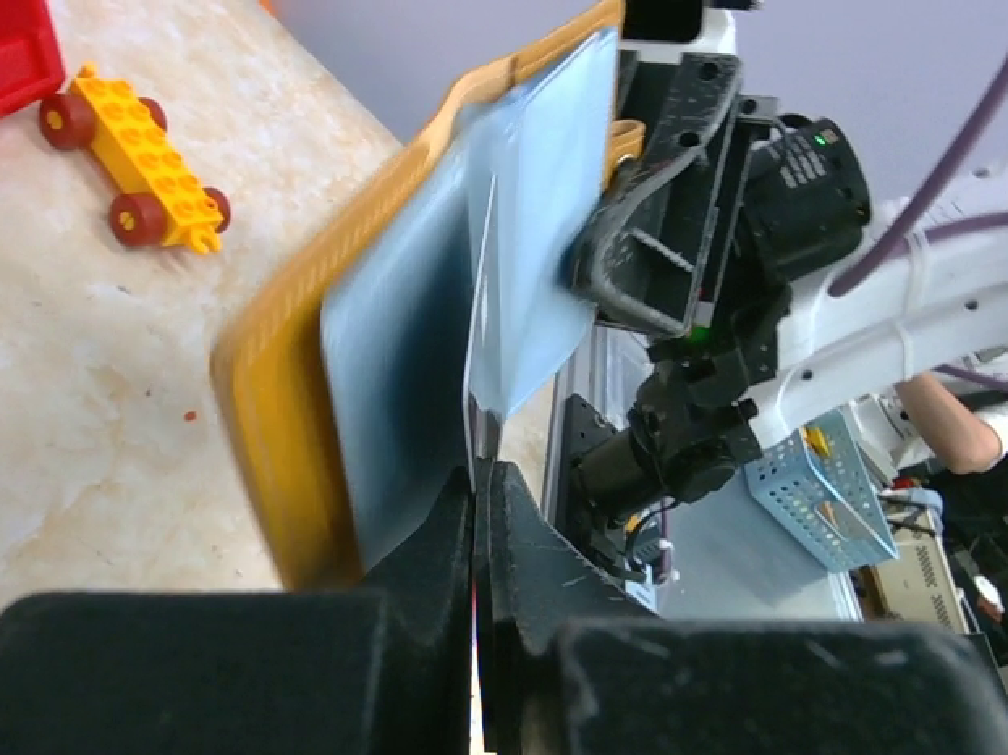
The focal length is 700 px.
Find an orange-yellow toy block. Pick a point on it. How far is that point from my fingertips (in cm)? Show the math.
Where the fingertips would meet: at (487, 479), depth ≈ 14.9 cm
Orange-yellow toy block: at (169, 210), depth ≈ 36.2 cm
Forward = object depth - fingertip depth = 36.2 - 14.9 = 21.3 cm
Right of the fingertips ≈ -16.6 cm
Down from the fingertips ≈ -11.2 cm
Distance = √(forward² + right² + down²) = √(21.3² + (-16.6)² + (-11.2)²) = 29.2 cm
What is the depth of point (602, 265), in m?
0.192
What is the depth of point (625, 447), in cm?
53.5
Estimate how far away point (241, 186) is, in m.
0.462
